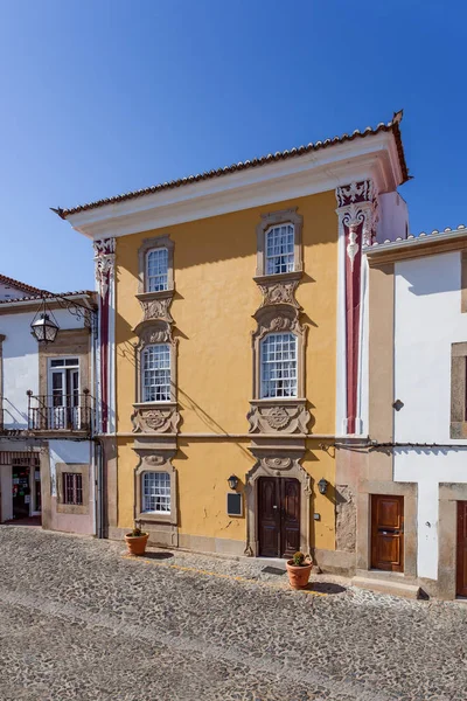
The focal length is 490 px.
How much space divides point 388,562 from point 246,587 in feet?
10.8

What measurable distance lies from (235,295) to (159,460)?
210 inches

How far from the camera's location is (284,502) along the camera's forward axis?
1266cm

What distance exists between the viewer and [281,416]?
1264 cm

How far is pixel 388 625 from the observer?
921 cm

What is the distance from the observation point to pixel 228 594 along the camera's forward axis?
35.5 feet

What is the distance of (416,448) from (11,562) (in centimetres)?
1082

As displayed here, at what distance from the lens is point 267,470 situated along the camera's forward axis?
12.8 metres

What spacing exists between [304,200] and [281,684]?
10.5 m

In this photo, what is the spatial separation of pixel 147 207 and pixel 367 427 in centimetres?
881

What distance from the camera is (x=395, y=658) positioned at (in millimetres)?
8070

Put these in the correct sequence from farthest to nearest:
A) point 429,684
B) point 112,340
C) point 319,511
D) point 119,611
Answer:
1. point 112,340
2. point 319,511
3. point 119,611
4. point 429,684

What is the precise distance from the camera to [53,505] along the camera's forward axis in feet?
52.2

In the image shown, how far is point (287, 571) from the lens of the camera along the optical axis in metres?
11.3

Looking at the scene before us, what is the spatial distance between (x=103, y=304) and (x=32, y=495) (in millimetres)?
7863

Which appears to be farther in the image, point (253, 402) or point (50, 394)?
point (50, 394)

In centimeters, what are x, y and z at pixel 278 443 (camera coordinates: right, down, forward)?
(117, 241, 1263)

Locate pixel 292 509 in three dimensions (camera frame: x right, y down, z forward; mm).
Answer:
(1523, 4116, 12555)

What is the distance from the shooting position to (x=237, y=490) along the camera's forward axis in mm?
13180

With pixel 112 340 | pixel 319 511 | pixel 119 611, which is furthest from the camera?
pixel 112 340

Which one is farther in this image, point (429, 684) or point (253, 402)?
point (253, 402)

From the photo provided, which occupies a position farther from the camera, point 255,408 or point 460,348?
point 255,408

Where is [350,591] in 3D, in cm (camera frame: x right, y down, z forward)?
(261, 537, 1082)
